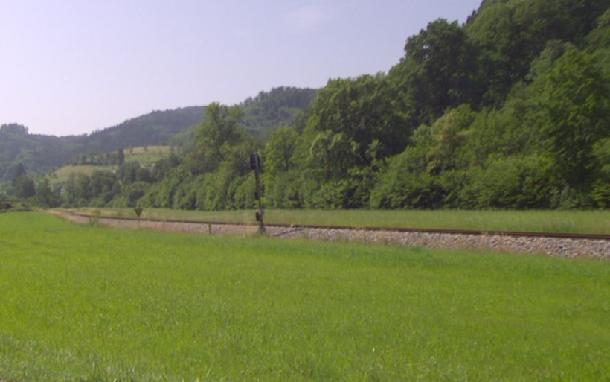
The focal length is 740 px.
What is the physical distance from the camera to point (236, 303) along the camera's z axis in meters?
14.8

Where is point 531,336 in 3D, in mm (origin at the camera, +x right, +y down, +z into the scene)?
(3121, 2004, 11120)

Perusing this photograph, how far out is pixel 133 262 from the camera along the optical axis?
26.7m

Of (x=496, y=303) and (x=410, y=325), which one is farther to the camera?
(x=496, y=303)

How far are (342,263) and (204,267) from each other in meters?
4.38

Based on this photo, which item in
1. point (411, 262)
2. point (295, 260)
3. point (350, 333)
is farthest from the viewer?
point (295, 260)

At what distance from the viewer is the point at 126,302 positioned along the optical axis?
15049mm

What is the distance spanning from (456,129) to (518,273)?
209 feet

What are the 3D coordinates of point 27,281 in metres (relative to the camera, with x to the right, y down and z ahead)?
(-7.74, 2.48, 19.80)

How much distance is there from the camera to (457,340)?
10.6m

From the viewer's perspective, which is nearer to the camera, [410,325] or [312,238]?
[410,325]

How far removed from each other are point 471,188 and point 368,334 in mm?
68234

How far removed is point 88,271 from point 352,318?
11.8 meters

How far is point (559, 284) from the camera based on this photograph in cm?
1732

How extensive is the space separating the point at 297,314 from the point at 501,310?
11.6 feet

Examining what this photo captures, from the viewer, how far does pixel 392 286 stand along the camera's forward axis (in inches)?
685

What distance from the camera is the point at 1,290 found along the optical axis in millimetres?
17840

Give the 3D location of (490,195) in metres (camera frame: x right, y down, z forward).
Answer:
(16.84, 0.46, 73.02)

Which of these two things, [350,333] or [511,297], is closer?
[350,333]

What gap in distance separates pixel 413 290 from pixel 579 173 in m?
56.8

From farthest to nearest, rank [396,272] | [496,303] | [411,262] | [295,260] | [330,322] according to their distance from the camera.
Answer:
[295,260] → [411,262] → [396,272] → [496,303] → [330,322]

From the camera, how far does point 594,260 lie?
995 inches

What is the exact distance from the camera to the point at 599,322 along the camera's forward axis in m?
12.7
